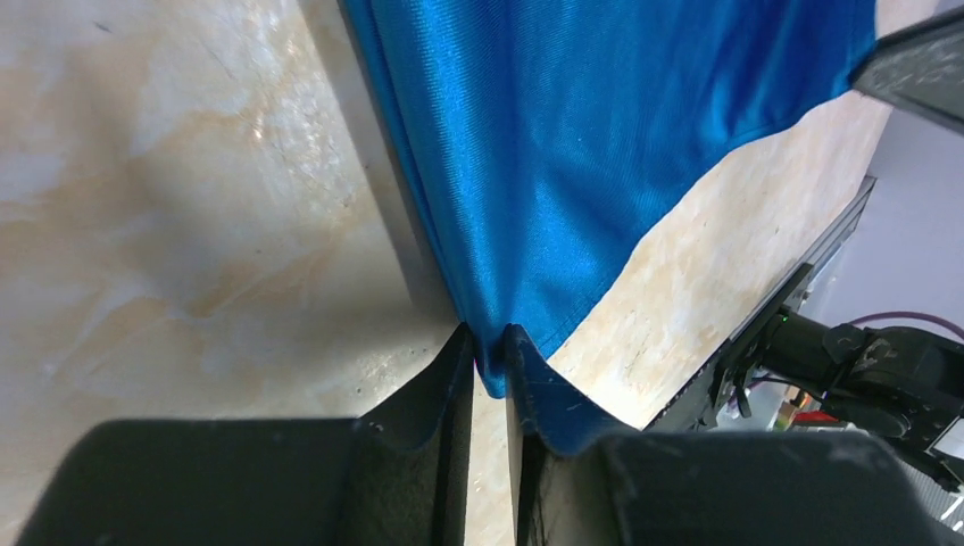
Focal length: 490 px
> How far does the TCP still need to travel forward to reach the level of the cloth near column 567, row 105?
49 mm
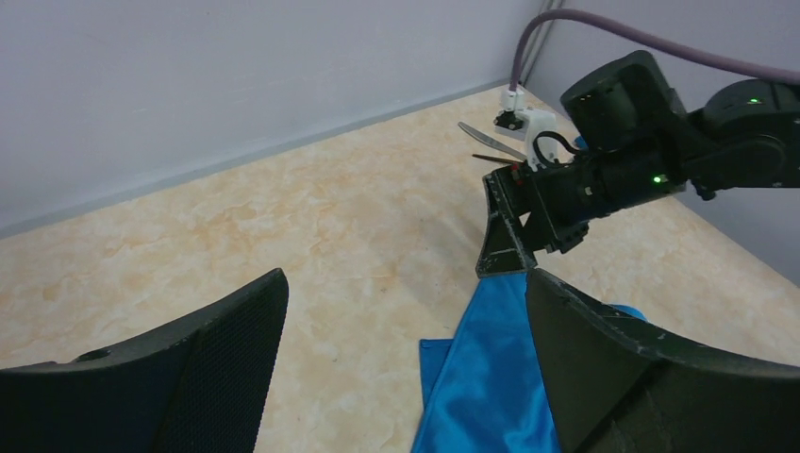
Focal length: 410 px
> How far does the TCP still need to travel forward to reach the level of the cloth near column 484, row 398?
53 mm
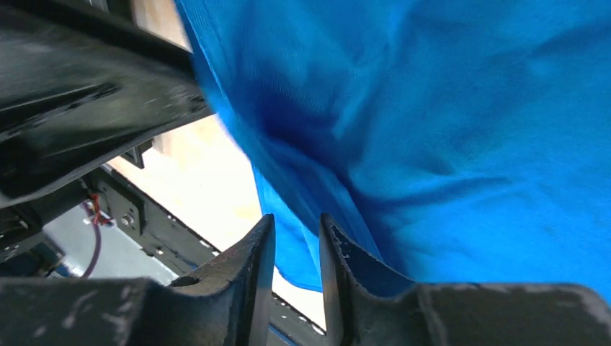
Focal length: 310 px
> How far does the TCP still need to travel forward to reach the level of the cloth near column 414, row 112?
28 mm
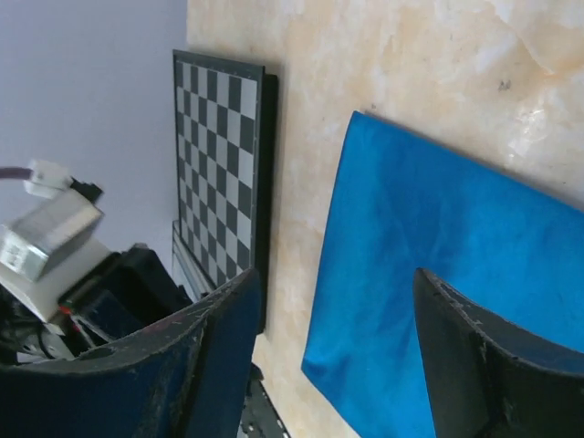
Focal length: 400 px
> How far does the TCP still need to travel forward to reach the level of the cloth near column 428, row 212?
79 mm
